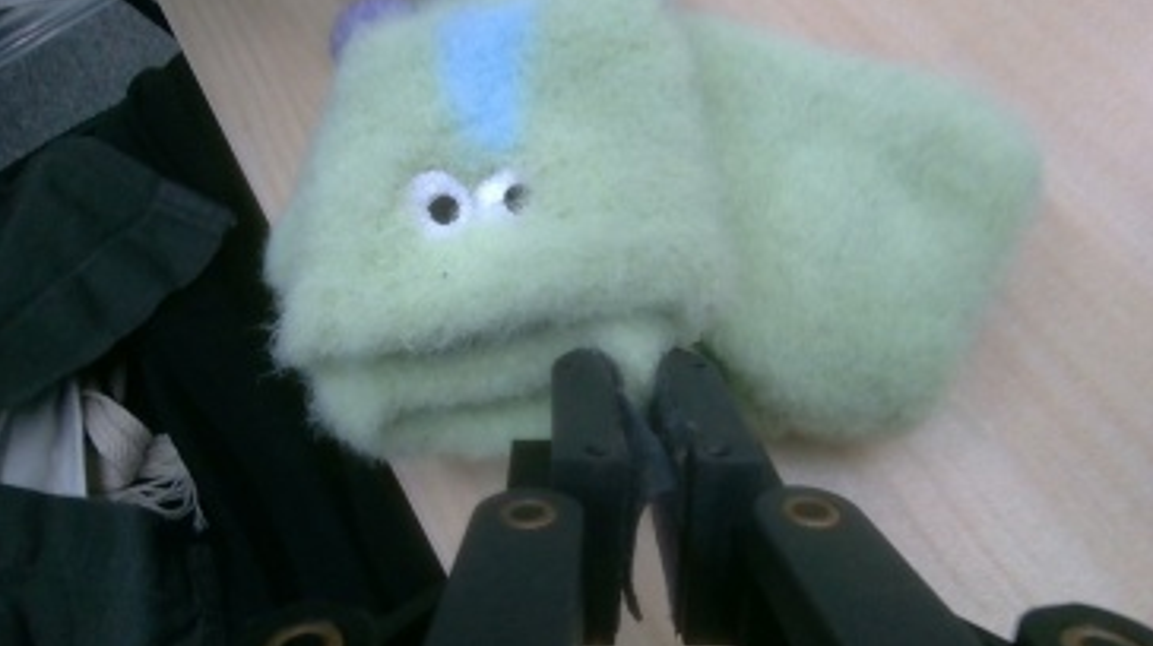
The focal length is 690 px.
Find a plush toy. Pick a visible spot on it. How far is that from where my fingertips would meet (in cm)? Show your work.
Where the fingertips would meet: at (616, 407), depth ≈ 11.2 cm
Plush toy: at (616, 175), depth ≈ 12.0 cm
Forward = object depth - fingertip depth = 12.0 - 11.2 = 0.8 cm
Right of the fingertips ≈ 0.1 cm
Down from the fingertips ≈ -4.0 cm
Straight-line distance = sqrt(forward^2 + right^2 + down^2) = sqrt(0.8^2 + 0.1^2 + (-4.0)^2) = 4.1 cm
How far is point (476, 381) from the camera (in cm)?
10.3
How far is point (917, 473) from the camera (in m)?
0.117
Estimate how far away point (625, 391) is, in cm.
9.9
